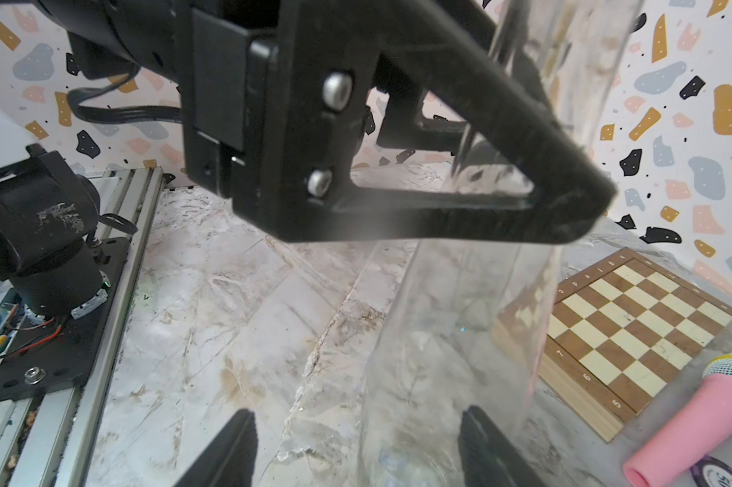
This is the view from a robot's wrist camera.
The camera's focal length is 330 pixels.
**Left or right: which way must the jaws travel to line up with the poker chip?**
right

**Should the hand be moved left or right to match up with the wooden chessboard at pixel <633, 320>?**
right

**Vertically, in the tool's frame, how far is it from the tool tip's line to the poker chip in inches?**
down by 7.3

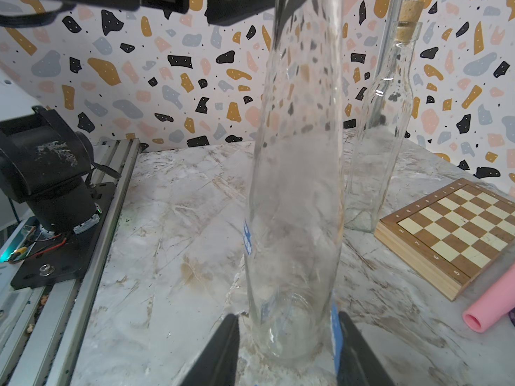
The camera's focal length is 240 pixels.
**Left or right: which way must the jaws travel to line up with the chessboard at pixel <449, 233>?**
right

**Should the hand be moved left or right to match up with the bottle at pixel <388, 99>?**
right

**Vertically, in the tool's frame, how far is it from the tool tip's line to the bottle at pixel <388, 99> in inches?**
up by 2.1

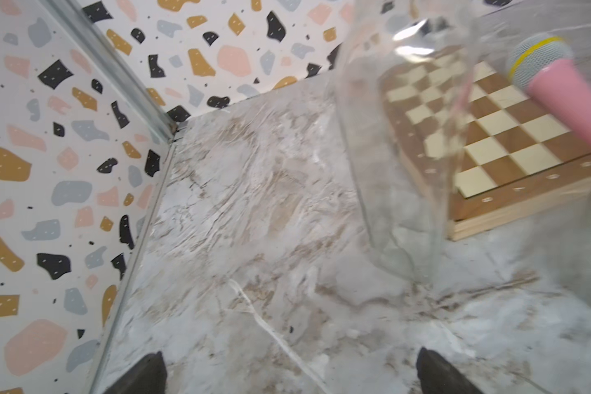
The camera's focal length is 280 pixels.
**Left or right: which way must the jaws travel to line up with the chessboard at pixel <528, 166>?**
right

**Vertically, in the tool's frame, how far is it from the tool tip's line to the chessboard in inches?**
up by 0.5

